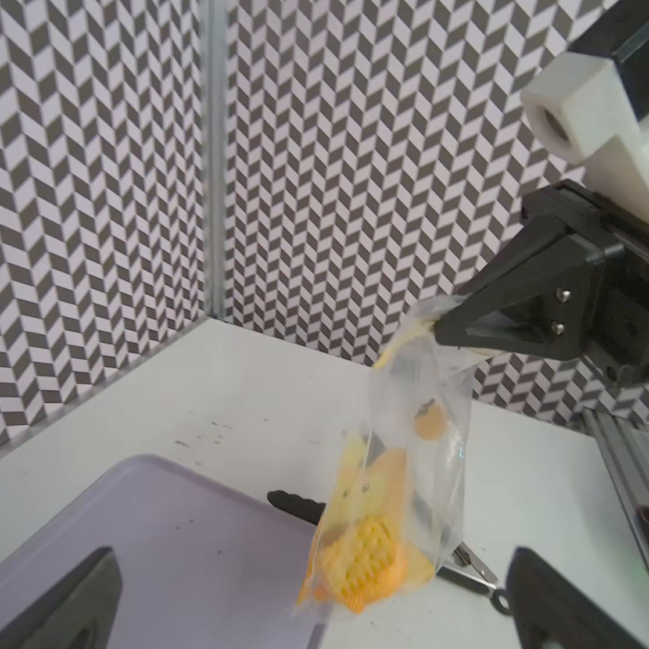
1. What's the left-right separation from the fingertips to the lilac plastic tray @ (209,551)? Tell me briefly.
7.8 centimetres left.
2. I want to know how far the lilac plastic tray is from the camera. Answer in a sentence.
It's about 37.5 centimetres away.
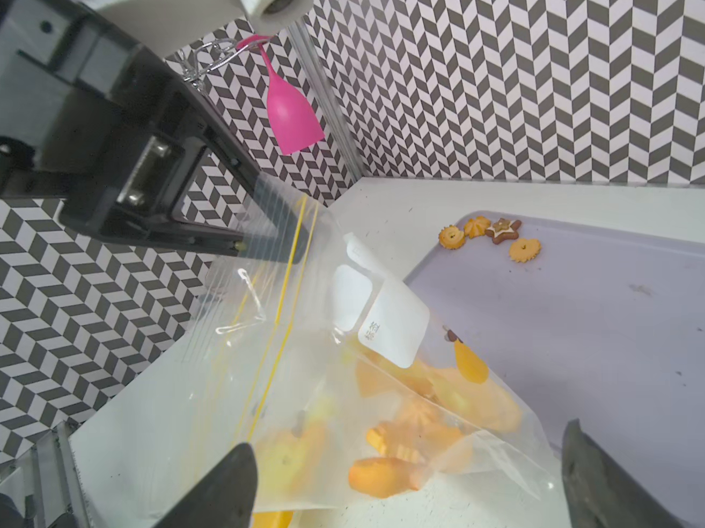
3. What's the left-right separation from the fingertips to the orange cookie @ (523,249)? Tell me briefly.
19.6 centimetres right.
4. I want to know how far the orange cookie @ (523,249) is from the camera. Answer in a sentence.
It's about 47.0 centimetres away.
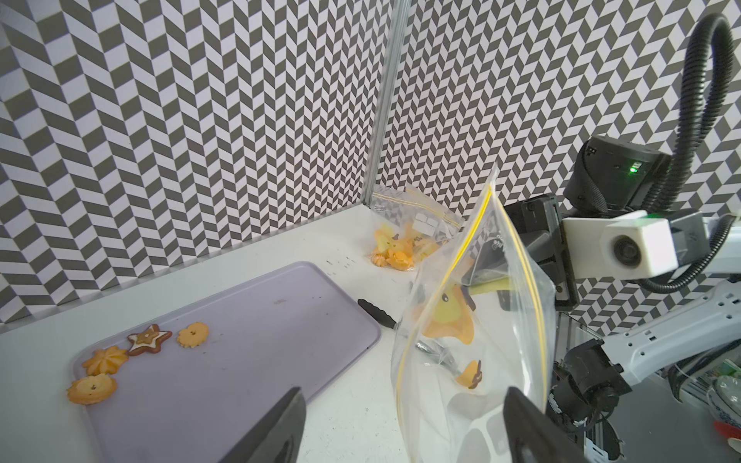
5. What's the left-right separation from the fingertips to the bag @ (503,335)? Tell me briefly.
5.5 centimetres right.
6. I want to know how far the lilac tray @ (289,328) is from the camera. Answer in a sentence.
It's about 49.0 centimetres away.
